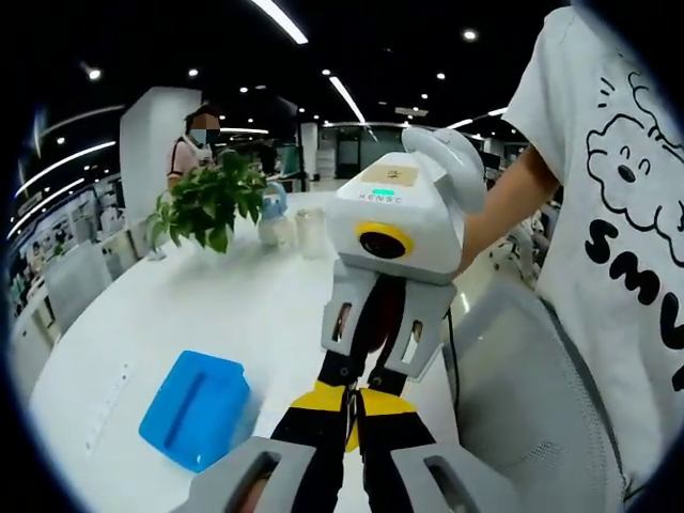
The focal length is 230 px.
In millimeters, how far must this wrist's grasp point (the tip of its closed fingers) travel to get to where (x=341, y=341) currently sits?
32

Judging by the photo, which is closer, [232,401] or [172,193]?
[232,401]

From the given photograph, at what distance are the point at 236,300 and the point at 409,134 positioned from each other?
1.632 feet

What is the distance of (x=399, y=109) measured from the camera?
171.38 inches

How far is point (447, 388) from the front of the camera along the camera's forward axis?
289 millimetres

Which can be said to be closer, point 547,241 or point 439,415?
point 439,415

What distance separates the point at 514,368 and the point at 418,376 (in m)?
0.215

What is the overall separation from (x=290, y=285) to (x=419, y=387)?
1.206 ft

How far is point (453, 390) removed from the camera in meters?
0.294

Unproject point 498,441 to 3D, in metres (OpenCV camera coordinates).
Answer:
(0.178, 0.205, 0.177)

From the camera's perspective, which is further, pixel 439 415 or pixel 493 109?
pixel 493 109

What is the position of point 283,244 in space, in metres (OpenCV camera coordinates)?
(-0.221, -0.096, 0.680)

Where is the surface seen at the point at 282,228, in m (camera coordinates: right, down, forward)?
(-0.224, -0.147, 0.674)

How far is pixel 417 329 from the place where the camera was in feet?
0.433

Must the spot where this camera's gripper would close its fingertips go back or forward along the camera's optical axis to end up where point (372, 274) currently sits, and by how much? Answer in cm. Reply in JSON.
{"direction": "forward", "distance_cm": 2.9}

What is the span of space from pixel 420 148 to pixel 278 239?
0.644m

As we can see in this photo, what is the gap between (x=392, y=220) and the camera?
0.088 meters

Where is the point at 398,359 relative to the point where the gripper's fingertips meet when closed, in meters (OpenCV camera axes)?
(0.023, -0.008, 0.011)

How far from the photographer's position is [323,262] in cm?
62.8

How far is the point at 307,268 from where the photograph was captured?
0.595 meters

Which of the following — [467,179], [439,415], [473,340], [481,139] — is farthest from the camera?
[481,139]

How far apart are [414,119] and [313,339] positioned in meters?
6.288

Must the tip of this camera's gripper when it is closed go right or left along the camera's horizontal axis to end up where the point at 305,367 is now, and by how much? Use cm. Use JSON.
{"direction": "left", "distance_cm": 8.1}

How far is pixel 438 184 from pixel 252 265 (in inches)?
24.49

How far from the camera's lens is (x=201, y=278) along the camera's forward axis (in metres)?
0.551

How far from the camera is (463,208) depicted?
99mm

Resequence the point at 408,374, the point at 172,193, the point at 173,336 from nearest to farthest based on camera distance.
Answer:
1. the point at 408,374
2. the point at 173,336
3. the point at 172,193
